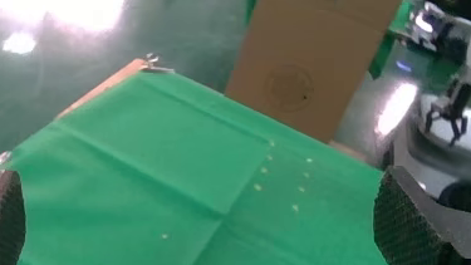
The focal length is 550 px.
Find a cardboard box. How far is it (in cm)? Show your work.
Position in the image: (313, 37)
Edge pixels: (255, 7), (369, 63)
Apparent span = sqrt((369 - 255)^2 + (63 - 7)^2) = 127 px
True span: about 42.4 cm
Depth = focal length * true span / apparent span = 550 * 42.4 / 127 = 183.6 cm
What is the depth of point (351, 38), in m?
1.797
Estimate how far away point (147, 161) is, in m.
0.946
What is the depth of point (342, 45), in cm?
182.1
